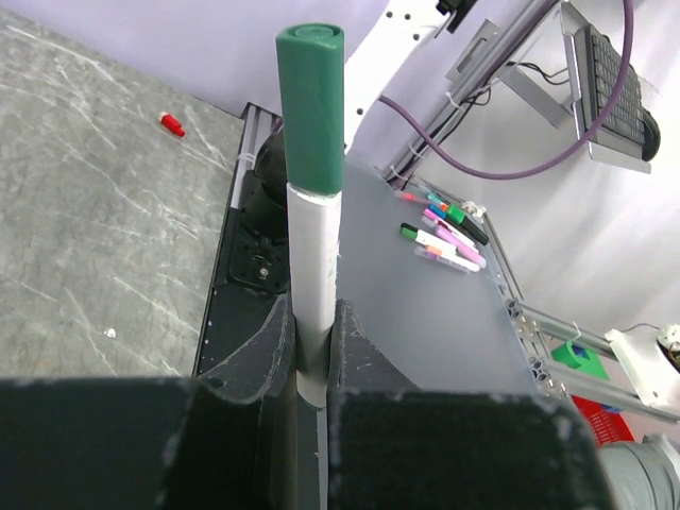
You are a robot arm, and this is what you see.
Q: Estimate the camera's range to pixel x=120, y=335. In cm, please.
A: 34.9
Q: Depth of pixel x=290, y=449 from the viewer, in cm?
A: 6.7
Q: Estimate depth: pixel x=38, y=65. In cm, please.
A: 50.0
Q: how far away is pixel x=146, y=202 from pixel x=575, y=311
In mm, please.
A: 1387
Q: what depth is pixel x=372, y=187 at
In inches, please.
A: 29.3
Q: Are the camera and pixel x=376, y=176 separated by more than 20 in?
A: yes
